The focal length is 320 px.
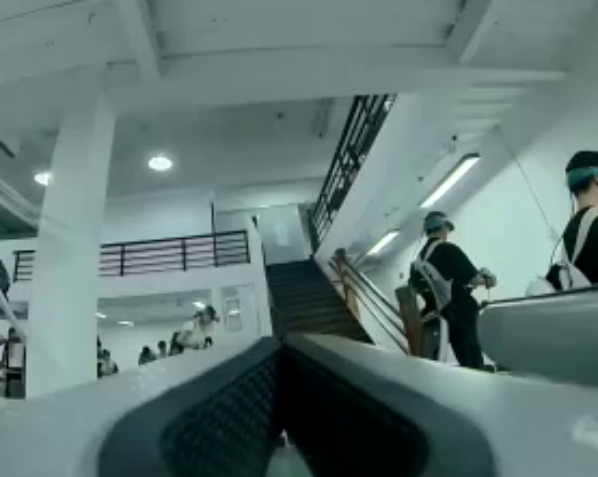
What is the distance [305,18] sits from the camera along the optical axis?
162.8 centimetres

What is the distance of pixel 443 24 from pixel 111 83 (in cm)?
219.6

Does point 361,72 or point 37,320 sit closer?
point 37,320

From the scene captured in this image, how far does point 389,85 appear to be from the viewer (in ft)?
6.61

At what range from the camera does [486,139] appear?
3.40 meters

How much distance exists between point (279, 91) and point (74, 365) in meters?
1.83

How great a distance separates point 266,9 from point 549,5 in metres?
2.06

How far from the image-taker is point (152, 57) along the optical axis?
1.48 m

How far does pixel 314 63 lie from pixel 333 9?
35.3 centimetres

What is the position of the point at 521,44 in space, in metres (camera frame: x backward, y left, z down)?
(-2.041, -1.803, -1.453)

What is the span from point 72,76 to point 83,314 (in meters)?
1.46

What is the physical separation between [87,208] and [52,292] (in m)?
0.45

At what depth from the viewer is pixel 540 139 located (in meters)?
2.73

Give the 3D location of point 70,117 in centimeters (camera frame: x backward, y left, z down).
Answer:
(-148.2, 128.4, -64.6)

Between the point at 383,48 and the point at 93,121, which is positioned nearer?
the point at 93,121

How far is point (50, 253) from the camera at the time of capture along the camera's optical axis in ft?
4.10

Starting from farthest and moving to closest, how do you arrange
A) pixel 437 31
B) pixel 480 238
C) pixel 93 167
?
1. pixel 480 238
2. pixel 437 31
3. pixel 93 167

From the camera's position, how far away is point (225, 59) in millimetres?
1753

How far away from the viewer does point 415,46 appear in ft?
6.51

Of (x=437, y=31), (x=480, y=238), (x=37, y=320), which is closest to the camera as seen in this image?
(x=37, y=320)

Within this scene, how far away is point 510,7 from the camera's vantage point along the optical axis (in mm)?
1697

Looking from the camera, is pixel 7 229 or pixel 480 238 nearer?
pixel 7 229

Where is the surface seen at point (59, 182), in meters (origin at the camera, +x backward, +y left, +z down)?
(-1.359, 1.191, -0.246)
